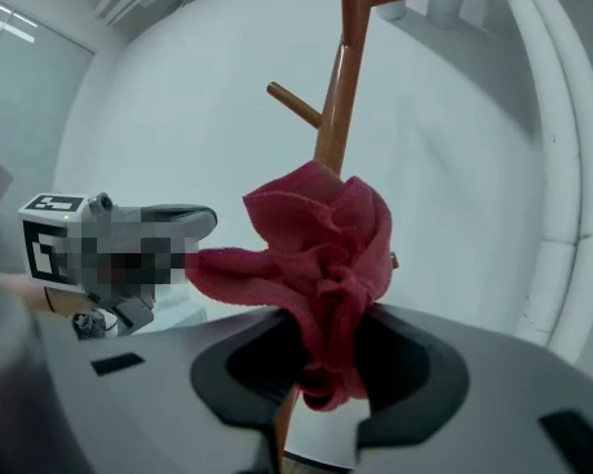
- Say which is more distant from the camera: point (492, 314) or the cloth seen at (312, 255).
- Point (492, 314).
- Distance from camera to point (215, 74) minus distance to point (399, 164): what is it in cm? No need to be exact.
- Just about 20cm.
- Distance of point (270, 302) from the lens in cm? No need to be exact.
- Depth: 10cm.
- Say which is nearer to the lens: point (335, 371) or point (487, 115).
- It looks like point (335, 371) is nearer.
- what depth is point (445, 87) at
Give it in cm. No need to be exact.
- Approximately 36cm.
